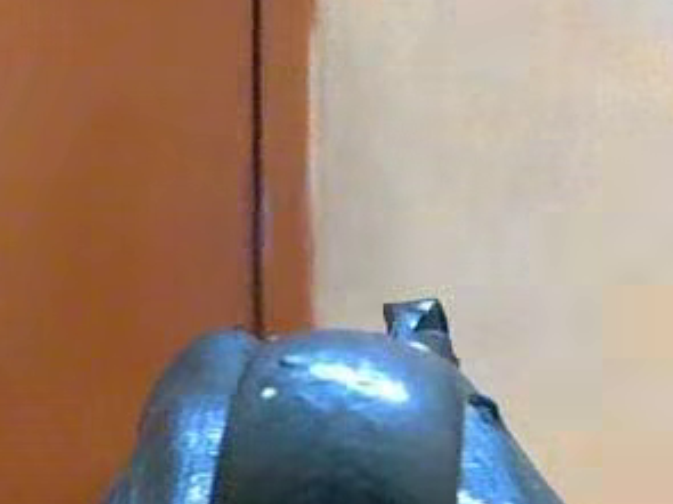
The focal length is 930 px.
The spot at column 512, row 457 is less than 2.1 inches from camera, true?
no

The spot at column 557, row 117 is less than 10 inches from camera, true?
no

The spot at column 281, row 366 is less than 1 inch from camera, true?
no

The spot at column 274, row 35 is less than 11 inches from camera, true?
no

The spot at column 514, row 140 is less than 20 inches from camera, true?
no

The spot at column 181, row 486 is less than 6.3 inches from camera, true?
yes

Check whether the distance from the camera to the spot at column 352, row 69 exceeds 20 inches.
yes

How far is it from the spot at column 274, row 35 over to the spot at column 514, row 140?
7.2 inches

